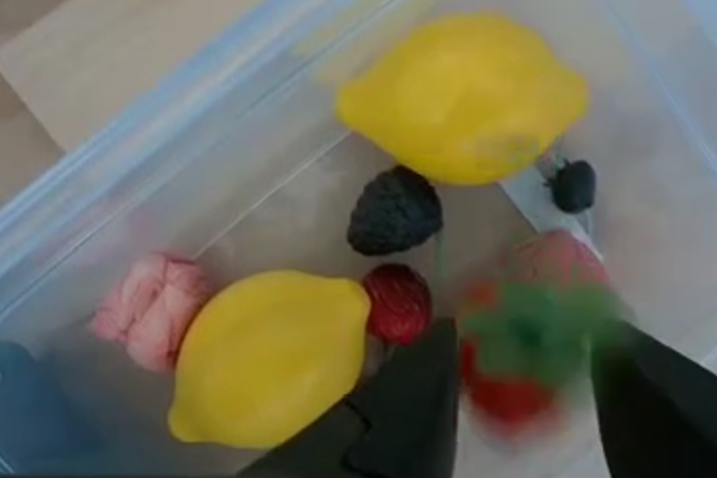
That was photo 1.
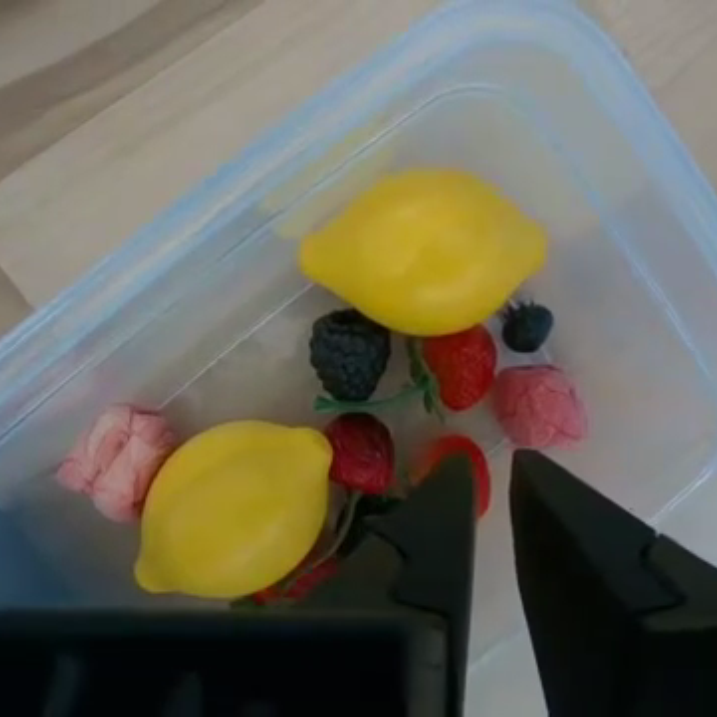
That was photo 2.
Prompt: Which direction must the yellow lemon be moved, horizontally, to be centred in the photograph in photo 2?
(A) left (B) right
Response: (B) right

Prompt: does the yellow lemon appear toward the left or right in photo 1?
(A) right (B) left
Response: (A) right

